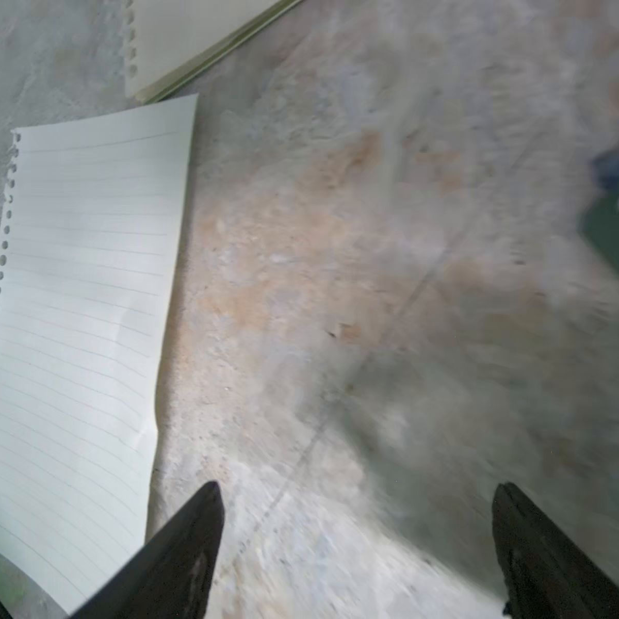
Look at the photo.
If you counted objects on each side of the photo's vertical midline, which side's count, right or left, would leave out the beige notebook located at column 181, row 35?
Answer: right
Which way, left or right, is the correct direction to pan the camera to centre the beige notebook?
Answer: left
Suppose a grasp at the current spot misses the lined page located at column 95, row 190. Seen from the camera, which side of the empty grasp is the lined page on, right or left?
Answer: left
